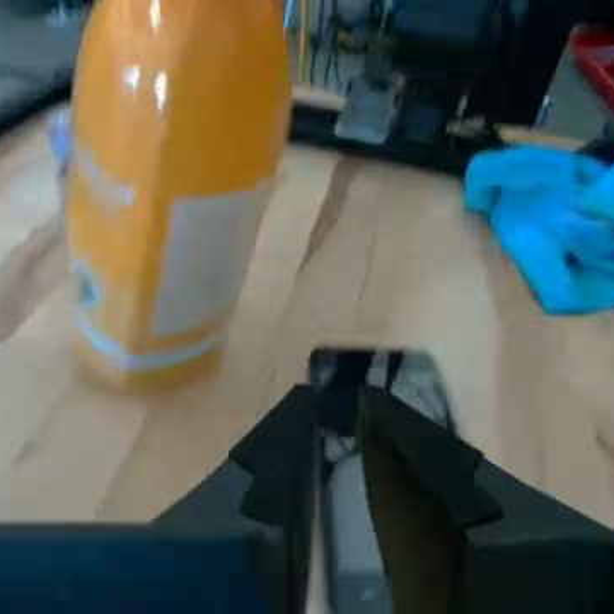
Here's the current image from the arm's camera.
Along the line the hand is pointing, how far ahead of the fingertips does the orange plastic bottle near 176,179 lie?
Counting only the direction the gripper points, the orange plastic bottle near 176,179 is ahead of the jaw tips by 11.2 centimeters.

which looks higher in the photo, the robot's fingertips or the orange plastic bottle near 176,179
In the photo, the orange plastic bottle near 176,179 appears higher than the robot's fingertips.

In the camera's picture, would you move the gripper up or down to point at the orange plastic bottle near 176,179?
To line up on the orange plastic bottle near 176,179, the camera view shows the gripper should go up.

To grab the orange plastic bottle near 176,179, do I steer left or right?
Aligning the TCP with the orange plastic bottle near 176,179 requires a shift to the left.

